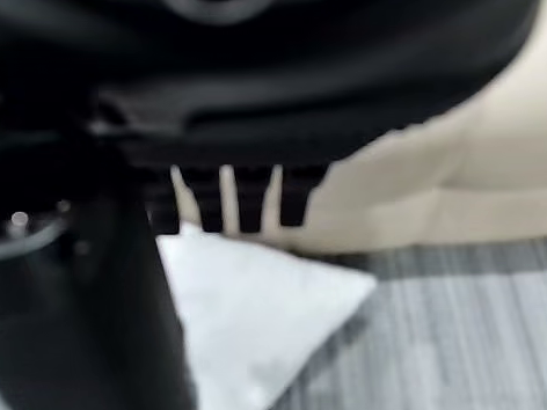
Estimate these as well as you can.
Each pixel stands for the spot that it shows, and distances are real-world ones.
The Euclidean distance from pixel x=22, y=405 to pixel x=213, y=192 measures 8 centimetres.
The picture puts pixel x=22, y=405 at a depth of 6 centimetres.
Comparing pixel x=213, y=192 and pixel x=130, y=405, the more distant object is pixel x=213, y=192.
